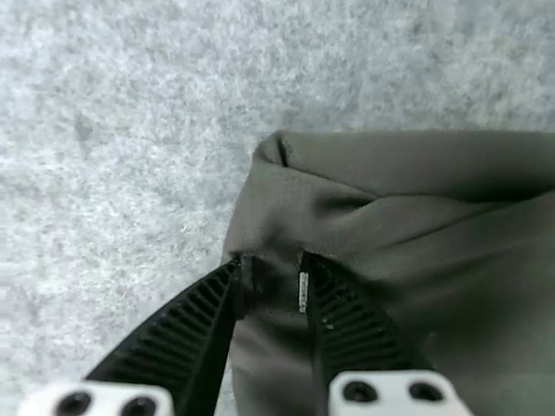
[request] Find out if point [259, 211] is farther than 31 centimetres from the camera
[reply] no
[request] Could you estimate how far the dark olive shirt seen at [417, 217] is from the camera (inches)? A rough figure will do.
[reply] Depth: 5 inches.
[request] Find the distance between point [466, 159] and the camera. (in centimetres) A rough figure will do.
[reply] Point [466, 159] sits about 12 centimetres away.
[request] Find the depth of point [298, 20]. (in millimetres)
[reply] Looks like 111 millimetres.
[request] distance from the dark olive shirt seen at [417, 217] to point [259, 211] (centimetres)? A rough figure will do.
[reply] Around 5 centimetres.
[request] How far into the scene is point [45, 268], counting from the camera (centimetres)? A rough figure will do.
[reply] The camera is 14 centimetres from point [45, 268].
